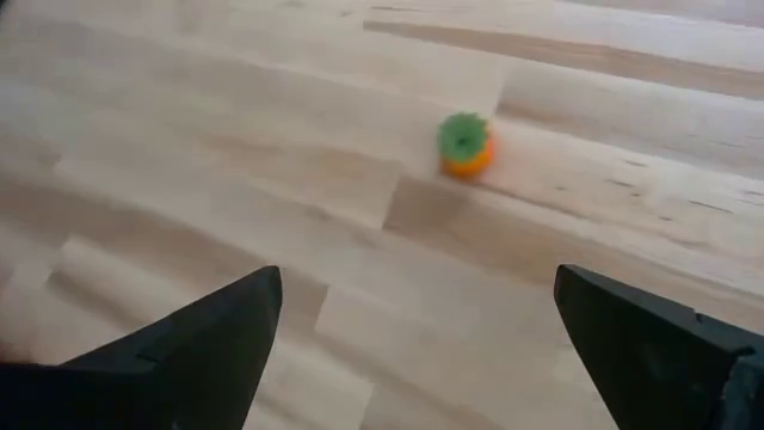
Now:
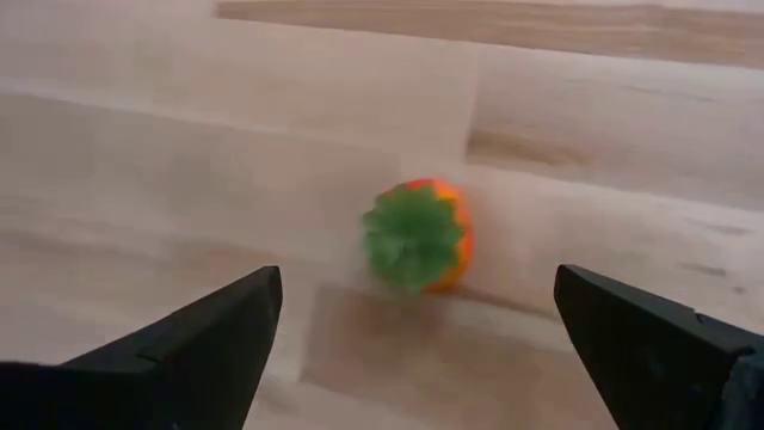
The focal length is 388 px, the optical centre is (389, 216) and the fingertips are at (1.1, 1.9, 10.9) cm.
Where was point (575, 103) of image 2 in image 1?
[562, 92]
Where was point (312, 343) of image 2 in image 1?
[392, 208]
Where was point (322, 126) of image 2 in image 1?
[412, 90]
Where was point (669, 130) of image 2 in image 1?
[613, 110]
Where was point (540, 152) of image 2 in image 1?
[539, 116]
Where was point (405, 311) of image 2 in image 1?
[450, 193]
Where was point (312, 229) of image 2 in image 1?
[398, 144]
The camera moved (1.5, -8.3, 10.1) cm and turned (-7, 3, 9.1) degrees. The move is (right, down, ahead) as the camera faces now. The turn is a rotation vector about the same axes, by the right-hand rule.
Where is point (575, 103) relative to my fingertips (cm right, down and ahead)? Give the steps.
Match in image 1: (562, 92)
Lens distortion: small
Corrected for the turn = (562, 92) rotated by (7, -3, -9.1) degrees = (520, 15)
Shift in y = 15 - 103 = -88 px
Pixels from centre = 15 - 216 = -201 px
Depth = (focal length * move down - pixels from centre * move ahead) / shift = (388 * (-8.3) - (-201) * 10.1) / (-88) = (-3220.4 - (-2030.1)) / (-88) = -1190.3 / (-88) = 13.5 cm
Right of the camera = (x - centre x) * depth / focal length = (575 - 389) * 13.5 / 388 = 6.5 cm
Down from the camera = (y - centre y) * depth / focal length = (103 - 216) * 13.5 / 388 = -3.9 cm
From the fingertips = (right, down, depth) - fingertips = (6.5, -3.9, 13.5) - (1.1, 1.9, 10.9) = (5.4, -5.8, 2.6) cm
Between the fingers? no
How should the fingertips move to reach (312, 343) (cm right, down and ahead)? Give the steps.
Match in image 1: (392, 208)
Lens distortion: small
Corrected for the turn = (392, 208) rotated by (7, -3, -9.1) degrees = (367, 162)
Shift in y = 162 - 343 = -181 px
Pixels from centre = 162 - 216 = -54 px
Depth = (focal length * move down - pixels from centre * move ahead) / shift = (388 * (-8.3) - (-54) * 10.1) / (-181) = (-3220.4 - (-545.4)) / (-181) = -2675 / (-181) = 14.8 cm
Right of the camera = (x - centre x) * depth / focal length = (312 - 389) * 14.8 / 388 = -2.9 cm
Down from the camera = (y - centre y) * depth / focal length = (343 - 216) * 14.8 / 388 = 4.8 cm
From the fingertips = (right, down, depth) - fingertips = (-2.9, 4.8, 14.8) - (1.1, 1.9, 10.9) = (-4.0, 2.9, 3.9) cm
Between the fingers? no
